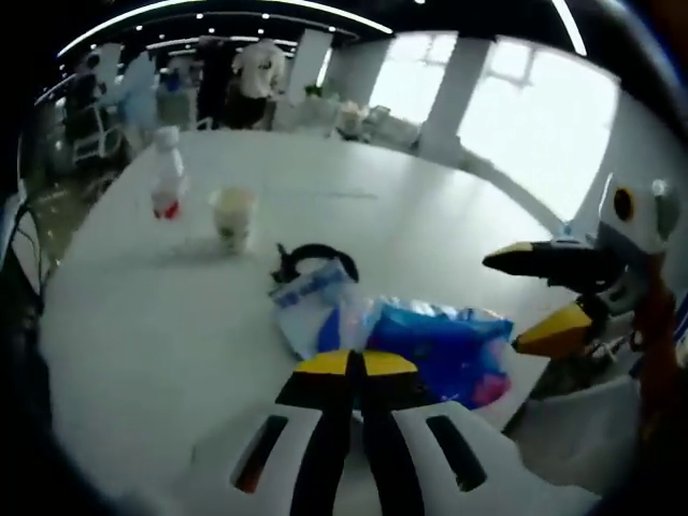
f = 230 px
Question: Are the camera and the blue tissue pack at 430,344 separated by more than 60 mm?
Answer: yep

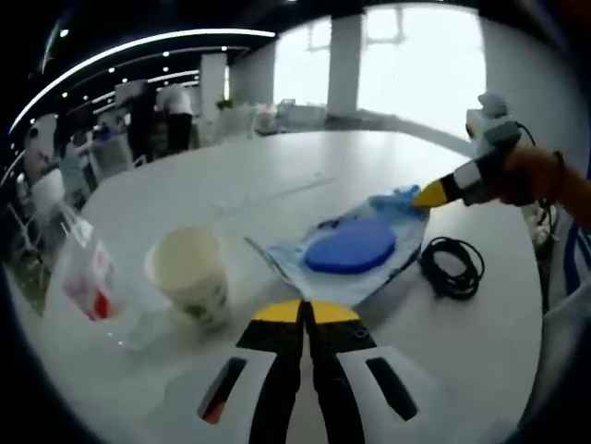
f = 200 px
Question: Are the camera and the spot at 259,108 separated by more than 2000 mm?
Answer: yep

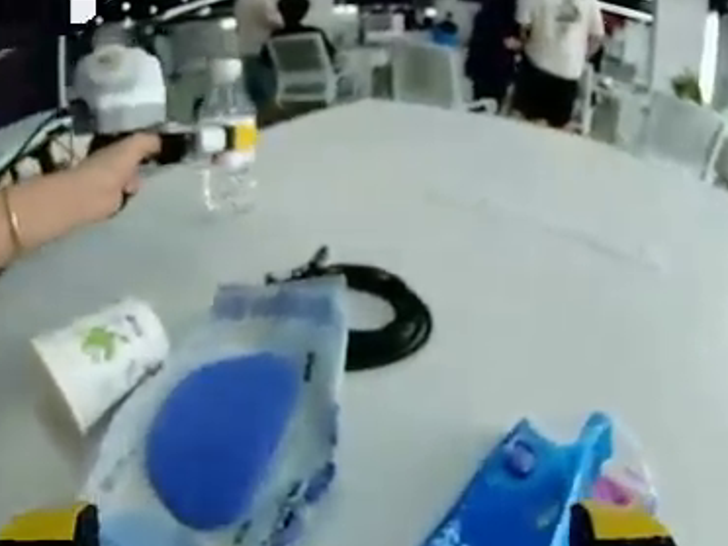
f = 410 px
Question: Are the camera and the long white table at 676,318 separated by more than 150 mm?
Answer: yep

